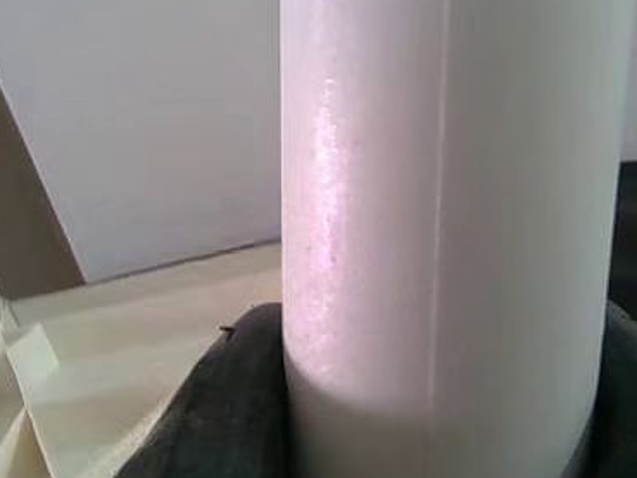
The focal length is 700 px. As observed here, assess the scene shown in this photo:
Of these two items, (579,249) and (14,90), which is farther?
(14,90)

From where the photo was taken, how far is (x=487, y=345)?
0.062 metres

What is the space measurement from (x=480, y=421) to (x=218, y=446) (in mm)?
24

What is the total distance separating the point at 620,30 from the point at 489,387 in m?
0.035

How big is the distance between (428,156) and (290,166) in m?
0.018

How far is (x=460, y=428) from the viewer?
0.063 metres

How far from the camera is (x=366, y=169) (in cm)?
6.3

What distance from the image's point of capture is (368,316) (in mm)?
64

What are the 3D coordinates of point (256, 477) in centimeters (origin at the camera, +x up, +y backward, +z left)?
(-2.1, -6.1, 0.5)

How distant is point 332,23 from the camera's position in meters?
0.065

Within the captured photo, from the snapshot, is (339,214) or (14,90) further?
(14,90)

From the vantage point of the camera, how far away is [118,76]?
1.928 ft

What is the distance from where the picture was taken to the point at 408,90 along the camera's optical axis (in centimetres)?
6.0

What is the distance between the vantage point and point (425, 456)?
0.064m

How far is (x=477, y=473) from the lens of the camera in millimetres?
63

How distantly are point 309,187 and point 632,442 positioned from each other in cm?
3.9

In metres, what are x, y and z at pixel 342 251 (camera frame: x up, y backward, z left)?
(-0.001, -0.066, -0.002)

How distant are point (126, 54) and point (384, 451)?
56.6 cm

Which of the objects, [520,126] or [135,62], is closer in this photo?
[520,126]

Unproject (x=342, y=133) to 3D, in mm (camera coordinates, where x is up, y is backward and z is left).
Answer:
(10, -65, -2)
